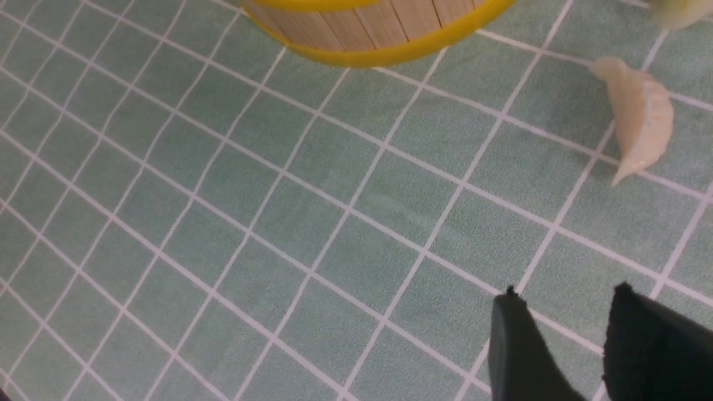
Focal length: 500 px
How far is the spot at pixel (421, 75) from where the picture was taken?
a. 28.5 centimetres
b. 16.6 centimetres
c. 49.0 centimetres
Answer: a. 28.5 centimetres
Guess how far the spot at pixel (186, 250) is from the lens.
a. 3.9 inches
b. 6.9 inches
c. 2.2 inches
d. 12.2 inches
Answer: d. 12.2 inches
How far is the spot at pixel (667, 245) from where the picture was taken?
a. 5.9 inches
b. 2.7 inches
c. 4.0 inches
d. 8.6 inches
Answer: d. 8.6 inches
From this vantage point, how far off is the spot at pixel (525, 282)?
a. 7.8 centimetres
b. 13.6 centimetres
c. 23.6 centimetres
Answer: c. 23.6 centimetres
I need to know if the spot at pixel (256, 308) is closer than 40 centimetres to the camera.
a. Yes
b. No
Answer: a. Yes
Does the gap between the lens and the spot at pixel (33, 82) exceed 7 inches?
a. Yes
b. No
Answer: a. Yes
